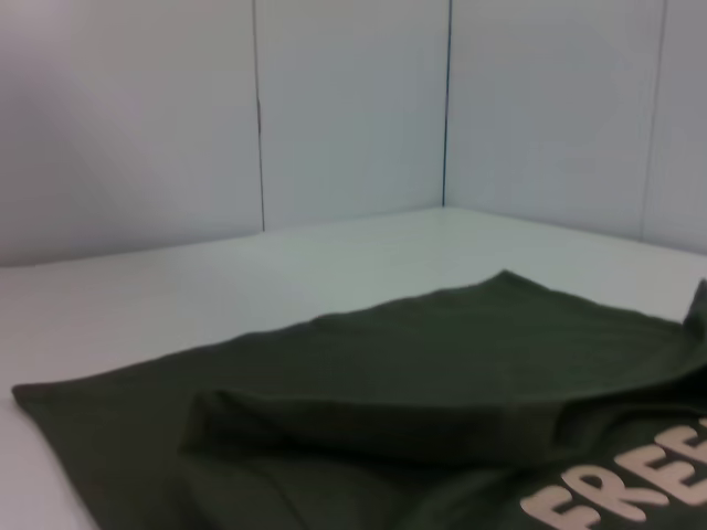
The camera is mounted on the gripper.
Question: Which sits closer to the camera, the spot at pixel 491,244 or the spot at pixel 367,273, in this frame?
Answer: the spot at pixel 367,273

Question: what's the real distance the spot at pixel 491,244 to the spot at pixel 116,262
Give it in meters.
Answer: 0.506 m

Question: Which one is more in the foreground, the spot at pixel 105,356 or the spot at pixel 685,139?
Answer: the spot at pixel 105,356

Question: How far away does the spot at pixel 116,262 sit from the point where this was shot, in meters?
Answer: 0.870 m

